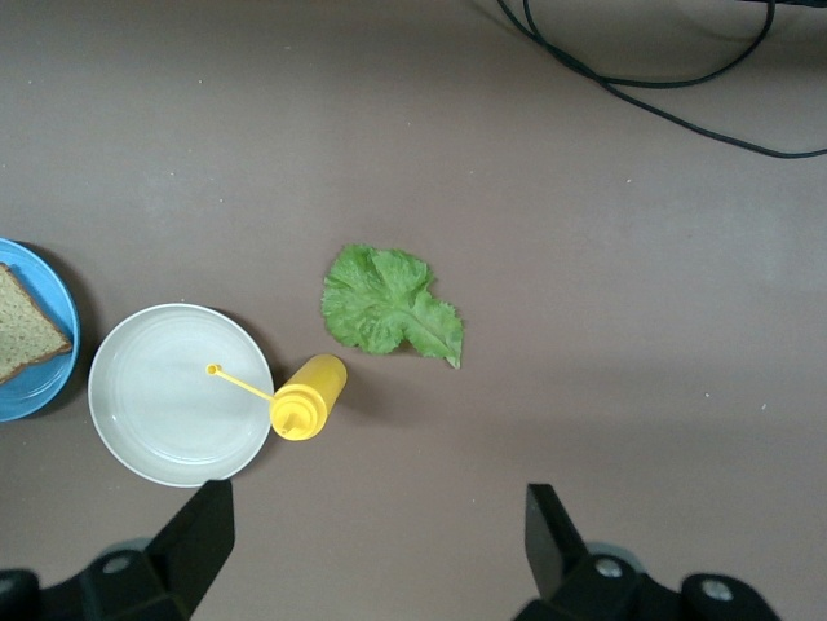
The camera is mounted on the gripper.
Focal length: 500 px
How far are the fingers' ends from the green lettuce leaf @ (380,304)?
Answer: It measures 37.8 centimeters.
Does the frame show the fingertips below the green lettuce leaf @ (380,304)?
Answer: Yes.
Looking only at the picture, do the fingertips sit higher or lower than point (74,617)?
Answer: In the picture, the fingertips appear higher than point (74,617).
